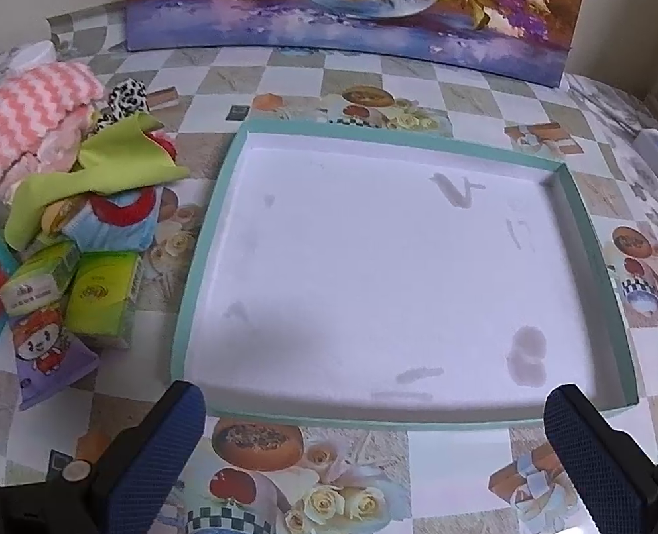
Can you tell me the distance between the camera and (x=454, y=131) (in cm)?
37.7

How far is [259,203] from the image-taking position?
307 mm

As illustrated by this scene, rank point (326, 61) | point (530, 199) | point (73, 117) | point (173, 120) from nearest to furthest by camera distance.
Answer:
1. point (73, 117)
2. point (530, 199)
3. point (173, 120)
4. point (326, 61)

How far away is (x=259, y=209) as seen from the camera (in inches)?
11.94

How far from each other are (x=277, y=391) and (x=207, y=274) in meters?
0.093

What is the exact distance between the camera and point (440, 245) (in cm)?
29.6

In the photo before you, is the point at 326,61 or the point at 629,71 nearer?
the point at 326,61

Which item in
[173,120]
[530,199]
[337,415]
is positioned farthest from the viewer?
[173,120]

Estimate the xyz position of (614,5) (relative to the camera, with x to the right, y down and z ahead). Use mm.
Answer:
(430, -412, 417)

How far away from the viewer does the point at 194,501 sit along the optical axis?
19.4 centimetres

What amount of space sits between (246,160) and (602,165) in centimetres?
38.3

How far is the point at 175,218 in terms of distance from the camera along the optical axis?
300 millimetres

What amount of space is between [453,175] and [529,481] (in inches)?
9.99

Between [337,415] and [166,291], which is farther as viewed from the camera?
[166,291]

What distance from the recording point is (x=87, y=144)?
258 mm

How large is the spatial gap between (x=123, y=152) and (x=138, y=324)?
126 millimetres

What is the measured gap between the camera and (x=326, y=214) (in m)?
0.305

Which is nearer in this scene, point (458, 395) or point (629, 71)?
point (458, 395)

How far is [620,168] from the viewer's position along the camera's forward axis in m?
0.380

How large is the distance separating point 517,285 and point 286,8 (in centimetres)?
40.5

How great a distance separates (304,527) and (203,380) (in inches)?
4.09

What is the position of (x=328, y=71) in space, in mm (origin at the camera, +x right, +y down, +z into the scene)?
(-4, -220, 422)

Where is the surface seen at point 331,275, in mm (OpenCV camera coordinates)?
(2, 6, 276)
